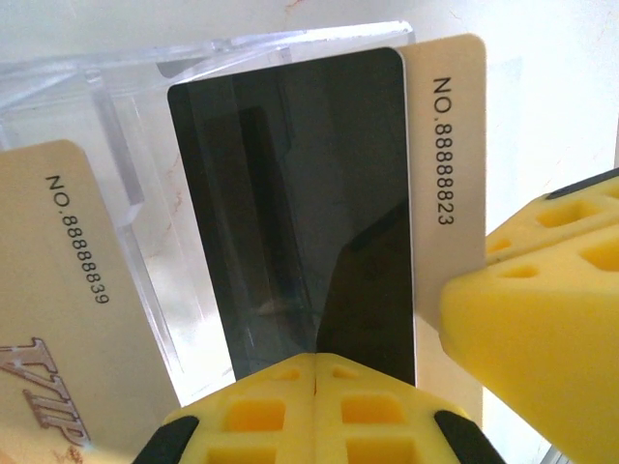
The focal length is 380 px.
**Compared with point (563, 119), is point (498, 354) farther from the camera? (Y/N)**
N

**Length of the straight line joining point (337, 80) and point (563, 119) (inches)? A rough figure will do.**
14

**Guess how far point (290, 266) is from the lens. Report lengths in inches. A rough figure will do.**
3

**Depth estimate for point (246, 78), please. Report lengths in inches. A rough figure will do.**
3

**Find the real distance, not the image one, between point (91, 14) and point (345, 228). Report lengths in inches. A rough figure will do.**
3

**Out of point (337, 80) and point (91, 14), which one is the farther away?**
point (91, 14)

